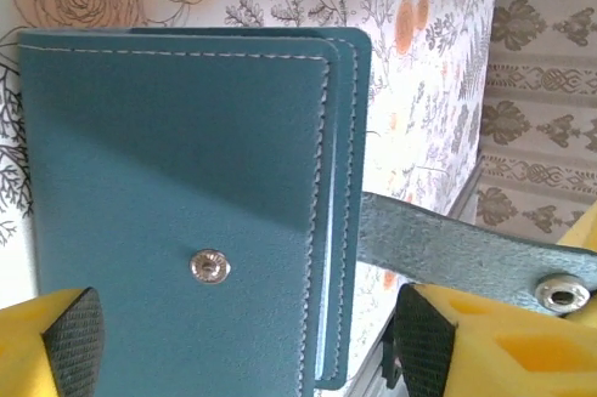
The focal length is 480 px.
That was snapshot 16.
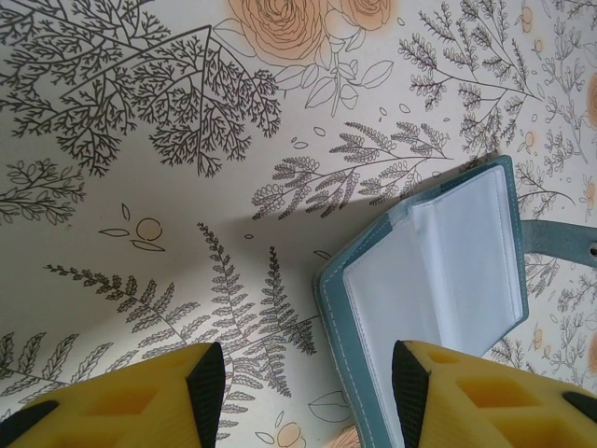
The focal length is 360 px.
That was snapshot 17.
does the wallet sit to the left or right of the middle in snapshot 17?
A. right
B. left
A
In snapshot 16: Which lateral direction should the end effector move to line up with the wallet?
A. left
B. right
A
